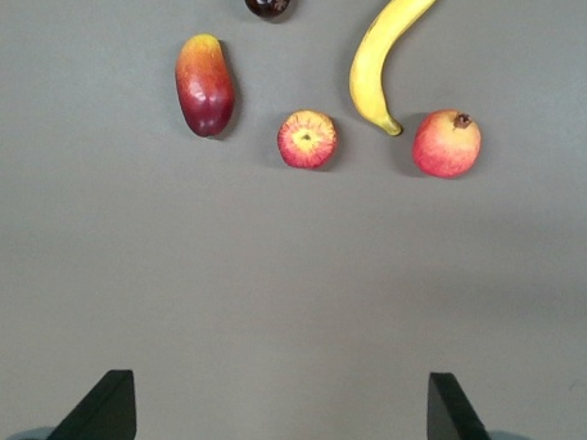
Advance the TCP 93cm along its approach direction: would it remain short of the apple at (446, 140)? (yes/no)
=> No
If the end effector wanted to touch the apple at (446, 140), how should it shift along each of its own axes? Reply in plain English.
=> The fingertips will meet the apple at (446, 140) after a gripper-frame move of 159mm right, 104mm up and 400mm forward.
